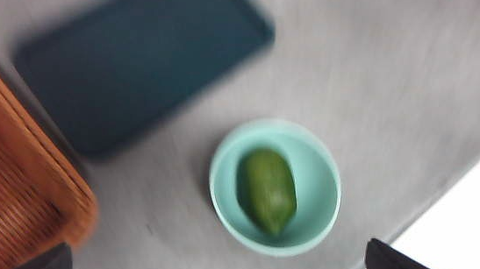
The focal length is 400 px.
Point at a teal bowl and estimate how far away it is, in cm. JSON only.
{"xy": [314, 169], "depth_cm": 39.4}
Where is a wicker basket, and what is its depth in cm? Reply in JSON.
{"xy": [25, 201], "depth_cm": 38.4}
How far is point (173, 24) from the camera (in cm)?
47.4
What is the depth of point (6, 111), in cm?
35.2
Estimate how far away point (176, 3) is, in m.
0.484
